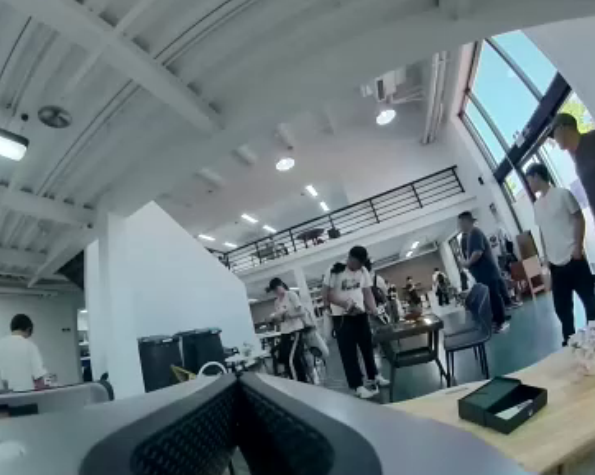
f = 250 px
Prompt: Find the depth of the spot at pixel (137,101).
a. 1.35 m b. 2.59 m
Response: a

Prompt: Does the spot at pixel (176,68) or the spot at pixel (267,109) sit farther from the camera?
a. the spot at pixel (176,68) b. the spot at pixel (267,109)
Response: b

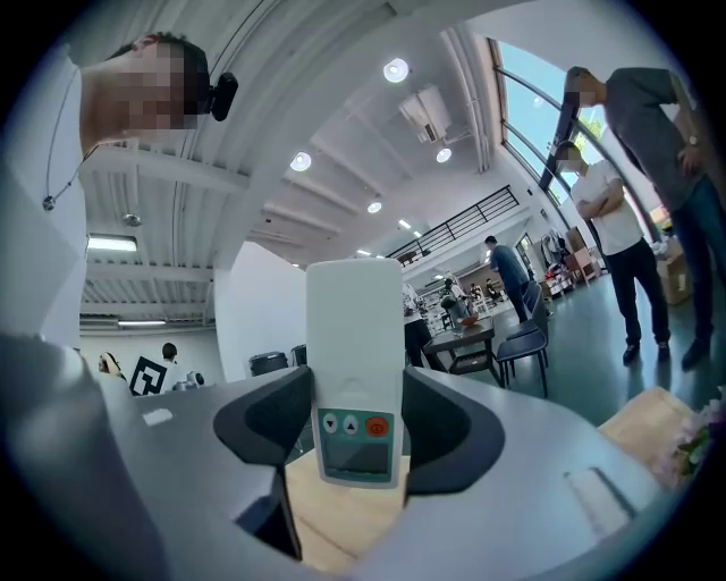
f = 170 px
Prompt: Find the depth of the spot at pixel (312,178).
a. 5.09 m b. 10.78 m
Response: a

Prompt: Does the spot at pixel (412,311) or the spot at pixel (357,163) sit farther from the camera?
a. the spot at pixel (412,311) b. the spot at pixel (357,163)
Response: b

